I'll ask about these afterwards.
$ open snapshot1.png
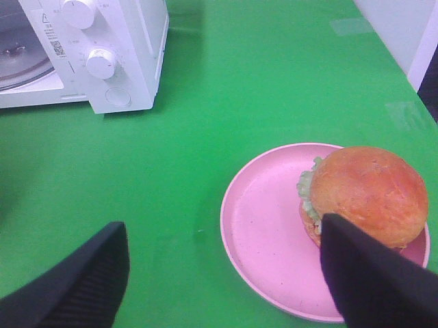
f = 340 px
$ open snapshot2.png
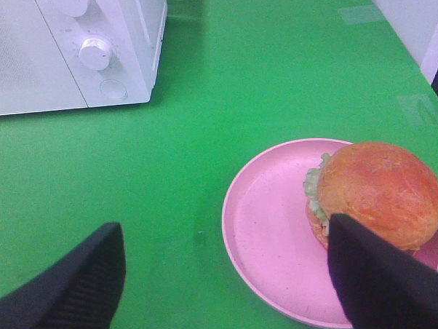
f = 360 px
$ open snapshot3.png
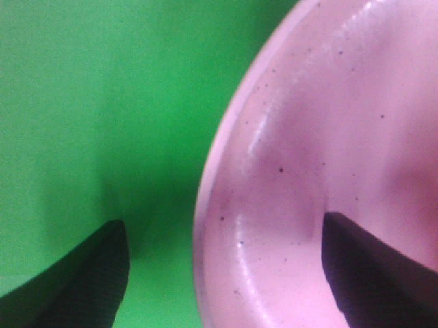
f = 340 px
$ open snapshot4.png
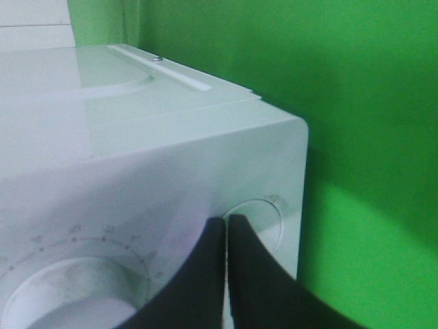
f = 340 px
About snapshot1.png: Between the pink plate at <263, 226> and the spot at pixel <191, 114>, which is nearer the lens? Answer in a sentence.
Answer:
The pink plate at <263, 226> is nearer.
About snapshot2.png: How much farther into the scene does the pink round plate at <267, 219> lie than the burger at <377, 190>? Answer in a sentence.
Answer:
It's 4.2 inches farther away.
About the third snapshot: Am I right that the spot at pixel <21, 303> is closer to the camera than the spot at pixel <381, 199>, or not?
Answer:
Yes
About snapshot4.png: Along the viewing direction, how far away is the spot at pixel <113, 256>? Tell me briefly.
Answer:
Looks like 4.0 inches.
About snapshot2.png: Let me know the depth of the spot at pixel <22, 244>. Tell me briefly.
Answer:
Around 16.2 inches.
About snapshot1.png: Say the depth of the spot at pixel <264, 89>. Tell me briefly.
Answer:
21.4 inches.
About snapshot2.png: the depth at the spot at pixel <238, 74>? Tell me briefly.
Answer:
21.8 inches.
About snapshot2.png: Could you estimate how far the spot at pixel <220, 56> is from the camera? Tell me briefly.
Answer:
Roughly 23.0 inches.
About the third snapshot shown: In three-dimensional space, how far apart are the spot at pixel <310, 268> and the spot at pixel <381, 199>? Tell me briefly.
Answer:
Roughly 1.4 inches.
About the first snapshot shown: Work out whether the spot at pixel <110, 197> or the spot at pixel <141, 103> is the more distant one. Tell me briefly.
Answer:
Probably the spot at pixel <141, 103>.
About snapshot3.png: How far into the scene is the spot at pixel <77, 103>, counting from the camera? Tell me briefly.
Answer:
Somewhere near 4.4 inches.
